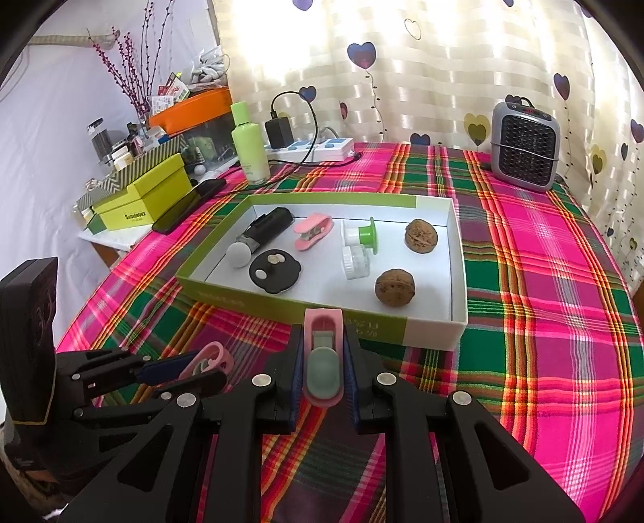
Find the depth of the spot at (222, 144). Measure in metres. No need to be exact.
Maybe 0.57 m.
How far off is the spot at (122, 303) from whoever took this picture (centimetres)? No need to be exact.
25 cm.
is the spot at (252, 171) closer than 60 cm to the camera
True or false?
True
